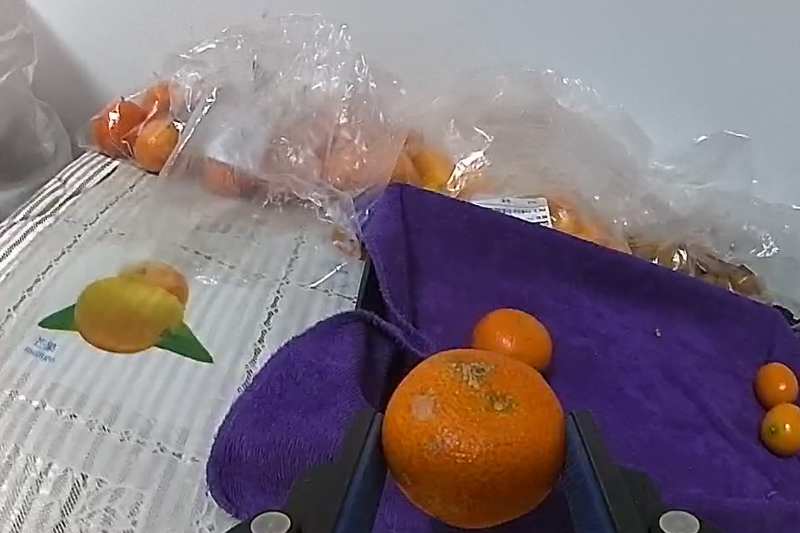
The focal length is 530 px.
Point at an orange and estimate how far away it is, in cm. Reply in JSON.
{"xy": [472, 439], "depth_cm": 9.9}
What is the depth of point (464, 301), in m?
0.310
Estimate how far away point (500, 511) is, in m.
0.101
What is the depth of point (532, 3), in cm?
39.1
